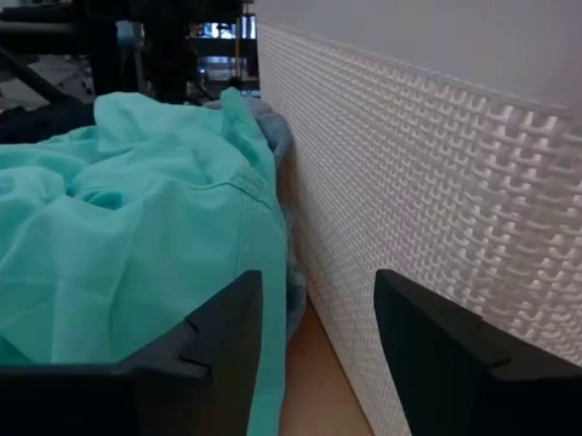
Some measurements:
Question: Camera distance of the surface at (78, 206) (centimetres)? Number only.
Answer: 16.2

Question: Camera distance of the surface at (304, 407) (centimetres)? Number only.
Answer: 23.5

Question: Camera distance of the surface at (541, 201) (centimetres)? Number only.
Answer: 9.8

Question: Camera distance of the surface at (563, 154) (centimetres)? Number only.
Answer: 9.1

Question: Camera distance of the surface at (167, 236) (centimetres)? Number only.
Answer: 16.9

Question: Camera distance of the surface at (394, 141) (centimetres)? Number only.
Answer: 15.0

